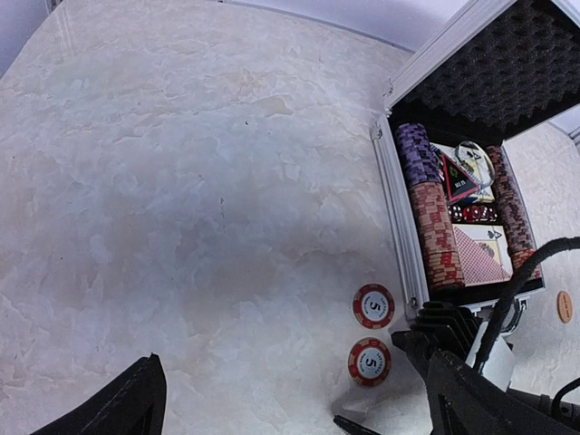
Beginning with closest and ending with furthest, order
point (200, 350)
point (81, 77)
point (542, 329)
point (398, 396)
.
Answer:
point (200, 350)
point (398, 396)
point (81, 77)
point (542, 329)

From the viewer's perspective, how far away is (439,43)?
0.22m

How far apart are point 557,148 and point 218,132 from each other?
69.5 centimetres

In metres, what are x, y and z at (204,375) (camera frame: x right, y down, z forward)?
(-0.062, 0.112, 0.204)

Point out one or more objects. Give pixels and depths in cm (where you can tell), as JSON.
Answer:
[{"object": "red triangle", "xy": [459, 180], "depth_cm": 30.4}, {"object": "red-backed card deck", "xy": [479, 261], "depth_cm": 28.2}, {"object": "clear round button", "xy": [473, 158]}, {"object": "small orange disc", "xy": [565, 306]}]

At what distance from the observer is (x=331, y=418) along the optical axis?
215 mm

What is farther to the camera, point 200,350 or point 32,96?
point 32,96

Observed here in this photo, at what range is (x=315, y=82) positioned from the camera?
34.8 centimetres

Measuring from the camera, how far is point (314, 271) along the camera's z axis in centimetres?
25.9

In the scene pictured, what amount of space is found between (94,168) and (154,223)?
78mm

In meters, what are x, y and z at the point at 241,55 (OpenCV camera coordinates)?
(-0.057, -0.187, 0.334)

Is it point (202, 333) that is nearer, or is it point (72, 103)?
point (202, 333)

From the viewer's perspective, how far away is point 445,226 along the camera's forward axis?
0.855 feet

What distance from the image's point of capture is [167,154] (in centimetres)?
26.2

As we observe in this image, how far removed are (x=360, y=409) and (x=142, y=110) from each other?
32.8 cm

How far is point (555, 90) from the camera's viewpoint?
0.25 meters

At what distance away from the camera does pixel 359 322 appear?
0.828 ft

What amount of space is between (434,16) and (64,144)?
1.805ft
